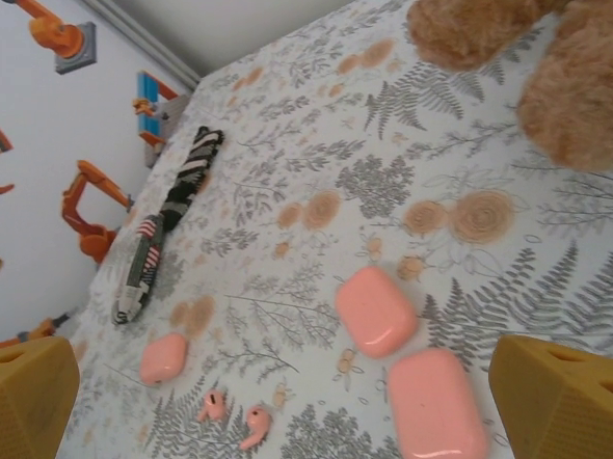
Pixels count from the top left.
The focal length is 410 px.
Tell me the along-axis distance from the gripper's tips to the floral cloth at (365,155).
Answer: 289 mm forward.
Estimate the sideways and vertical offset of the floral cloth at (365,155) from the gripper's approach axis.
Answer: The gripper should go 76 mm right and 50 mm down.
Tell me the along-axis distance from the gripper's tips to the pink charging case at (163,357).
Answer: 227 mm forward.
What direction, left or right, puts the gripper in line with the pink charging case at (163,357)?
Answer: For the pink charging case at (163,357), it's left.
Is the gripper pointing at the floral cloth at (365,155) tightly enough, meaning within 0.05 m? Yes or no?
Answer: no
